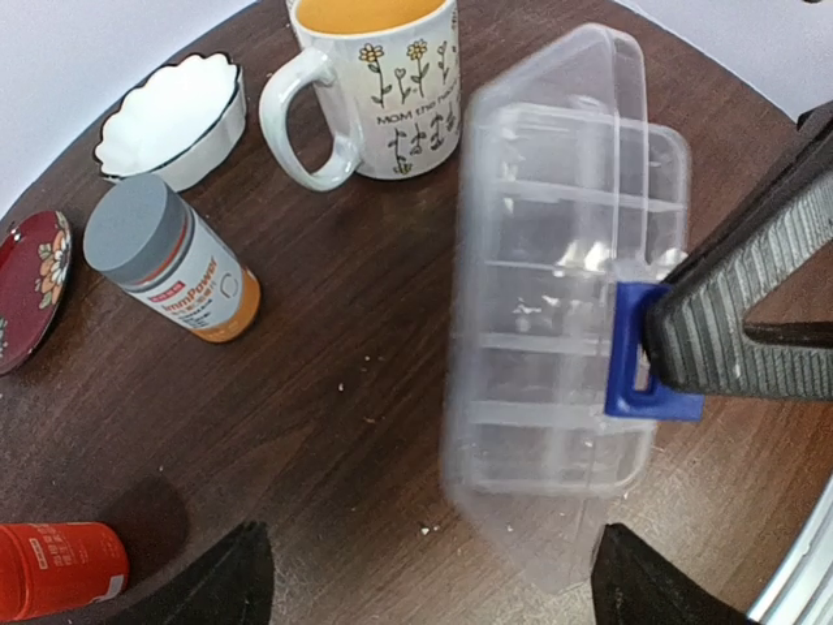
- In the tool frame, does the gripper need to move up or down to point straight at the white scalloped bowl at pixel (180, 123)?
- In the end effector's frame, the vertical direction toward the white scalloped bowl at pixel (180, 123) is up.
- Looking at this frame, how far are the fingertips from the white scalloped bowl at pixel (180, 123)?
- The distance separating the white scalloped bowl at pixel (180, 123) from the fingertips is 380 mm.
